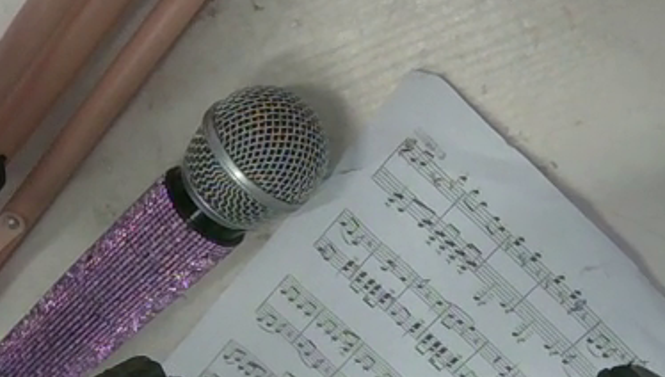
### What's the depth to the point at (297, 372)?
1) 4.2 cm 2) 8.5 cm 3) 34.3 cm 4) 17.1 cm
3

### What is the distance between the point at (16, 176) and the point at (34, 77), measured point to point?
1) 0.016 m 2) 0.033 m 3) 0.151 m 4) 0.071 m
4

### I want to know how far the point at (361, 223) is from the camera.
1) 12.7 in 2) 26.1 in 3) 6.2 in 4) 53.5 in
1

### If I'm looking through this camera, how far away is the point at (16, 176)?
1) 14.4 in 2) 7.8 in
1

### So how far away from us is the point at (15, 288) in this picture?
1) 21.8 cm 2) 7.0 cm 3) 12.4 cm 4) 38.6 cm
4

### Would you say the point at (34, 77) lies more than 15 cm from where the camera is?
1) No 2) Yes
2

